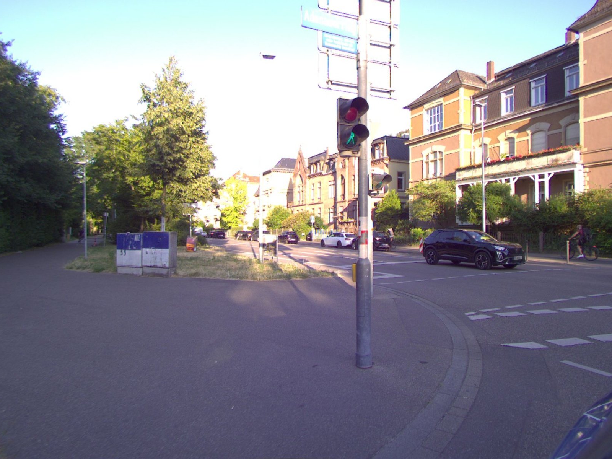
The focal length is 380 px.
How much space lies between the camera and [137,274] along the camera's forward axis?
12178 millimetres

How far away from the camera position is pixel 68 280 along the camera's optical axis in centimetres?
1047

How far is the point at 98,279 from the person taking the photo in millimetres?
10691

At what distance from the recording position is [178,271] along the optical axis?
12.0m

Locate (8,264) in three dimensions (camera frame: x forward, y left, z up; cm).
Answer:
(1530, 1238, -139)

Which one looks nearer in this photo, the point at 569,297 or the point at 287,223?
the point at 569,297

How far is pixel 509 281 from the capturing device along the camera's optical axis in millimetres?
10943

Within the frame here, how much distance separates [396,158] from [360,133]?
45.8m

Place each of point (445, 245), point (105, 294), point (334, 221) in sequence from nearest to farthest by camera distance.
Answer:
point (105, 294) < point (445, 245) < point (334, 221)

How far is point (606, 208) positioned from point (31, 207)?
37.1m

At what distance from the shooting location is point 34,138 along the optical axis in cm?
2404

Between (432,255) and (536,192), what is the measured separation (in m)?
19.1

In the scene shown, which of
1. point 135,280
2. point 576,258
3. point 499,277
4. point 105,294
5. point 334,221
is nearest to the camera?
point 105,294

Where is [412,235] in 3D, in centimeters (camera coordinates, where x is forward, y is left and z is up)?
(3460, -953, -54)

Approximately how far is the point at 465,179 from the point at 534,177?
17.2 feet

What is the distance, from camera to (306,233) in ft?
182

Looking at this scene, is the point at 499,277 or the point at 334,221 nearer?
the point at 499,277

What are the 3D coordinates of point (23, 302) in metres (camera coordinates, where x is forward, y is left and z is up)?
(7.29, 5.58, -1.38)

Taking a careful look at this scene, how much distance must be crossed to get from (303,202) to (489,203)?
40804 millimetres

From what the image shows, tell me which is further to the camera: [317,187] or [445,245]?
[317,187]

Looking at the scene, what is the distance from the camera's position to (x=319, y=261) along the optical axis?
60.9 ft

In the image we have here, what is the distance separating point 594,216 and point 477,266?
11307mm

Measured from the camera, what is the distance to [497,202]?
28.1 metres
